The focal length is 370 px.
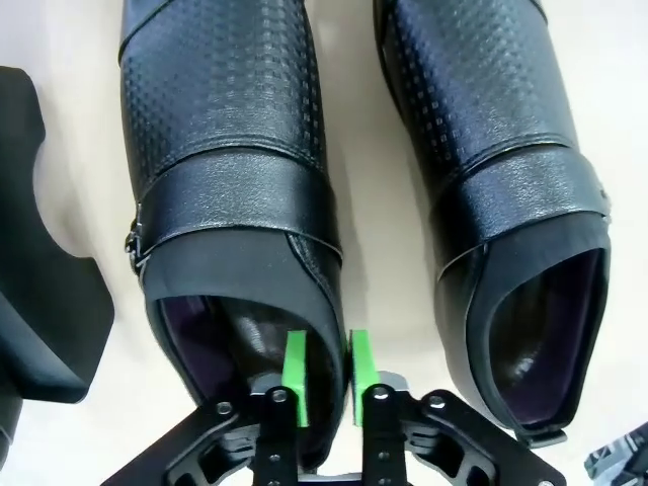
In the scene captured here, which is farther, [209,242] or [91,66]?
[91,66]

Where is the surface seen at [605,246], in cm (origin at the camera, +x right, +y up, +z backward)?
(9.5, 0.1, -9.9)

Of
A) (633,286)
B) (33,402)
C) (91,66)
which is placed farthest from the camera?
(33,402)

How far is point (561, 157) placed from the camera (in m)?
0.102

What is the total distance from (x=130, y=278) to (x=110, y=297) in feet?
0.077

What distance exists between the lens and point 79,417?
10.53 inches

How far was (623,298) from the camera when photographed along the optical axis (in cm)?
22.8

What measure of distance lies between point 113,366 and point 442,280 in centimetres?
23.9

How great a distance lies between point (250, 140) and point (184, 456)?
0.093m

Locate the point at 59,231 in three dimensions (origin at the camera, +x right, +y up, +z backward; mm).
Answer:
(-166, 12, -189)

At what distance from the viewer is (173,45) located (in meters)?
0.114

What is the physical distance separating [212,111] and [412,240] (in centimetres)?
12.9

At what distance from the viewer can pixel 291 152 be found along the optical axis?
115 millimetres

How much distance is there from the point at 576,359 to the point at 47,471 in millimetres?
585

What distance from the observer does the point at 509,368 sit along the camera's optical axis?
0.483 feet

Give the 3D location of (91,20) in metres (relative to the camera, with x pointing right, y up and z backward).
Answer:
(-0.123, 0.122, -0.140)

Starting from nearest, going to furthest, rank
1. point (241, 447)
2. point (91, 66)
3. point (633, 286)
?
point (241, 447), point (91, 66), point (633, 286)

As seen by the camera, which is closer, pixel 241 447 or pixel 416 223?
pixel 241 447

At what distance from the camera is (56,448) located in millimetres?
297

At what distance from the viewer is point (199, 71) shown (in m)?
0.114

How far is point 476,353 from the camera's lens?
0.412ft

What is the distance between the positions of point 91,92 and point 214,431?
7.02 inches

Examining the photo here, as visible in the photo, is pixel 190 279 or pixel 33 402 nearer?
pixel 190 279
